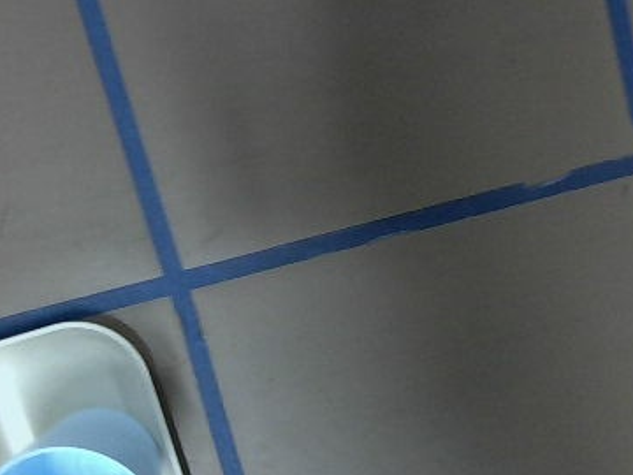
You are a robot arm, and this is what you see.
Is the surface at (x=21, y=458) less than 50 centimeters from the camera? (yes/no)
Yes.
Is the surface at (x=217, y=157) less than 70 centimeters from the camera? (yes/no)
Yes.
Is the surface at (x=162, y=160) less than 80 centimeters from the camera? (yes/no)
Yes.
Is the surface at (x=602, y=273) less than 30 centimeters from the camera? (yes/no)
No.
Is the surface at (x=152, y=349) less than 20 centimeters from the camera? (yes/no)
No.
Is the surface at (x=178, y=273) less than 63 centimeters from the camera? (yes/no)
Yes.
